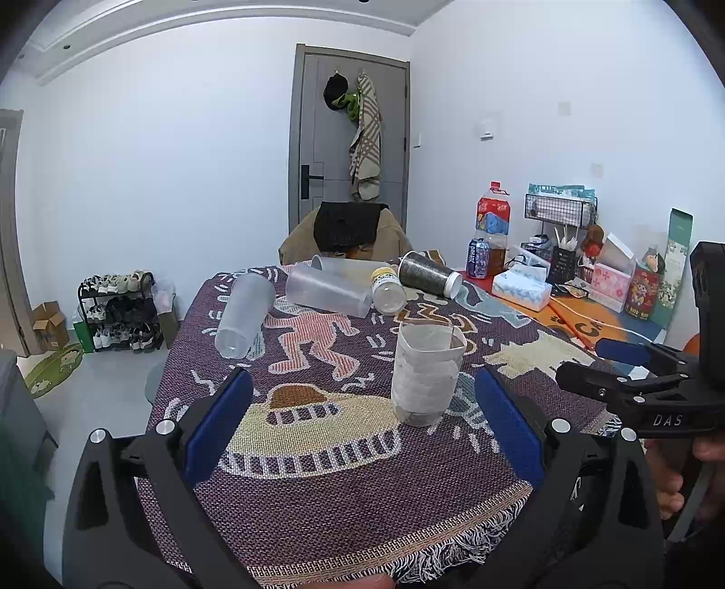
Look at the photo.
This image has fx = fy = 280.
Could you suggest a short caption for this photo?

Gripper facing a table in a white-walled room

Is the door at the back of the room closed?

Yes, it's closed.

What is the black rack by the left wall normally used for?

It is normally used for storing shoes.

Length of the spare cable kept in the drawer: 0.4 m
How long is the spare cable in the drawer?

0.4 m

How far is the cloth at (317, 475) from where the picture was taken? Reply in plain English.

About 20.9 centimeters from the camera.

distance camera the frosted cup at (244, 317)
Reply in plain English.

The frosted cup at (244, 317) sits about 39.8 centimeters away.

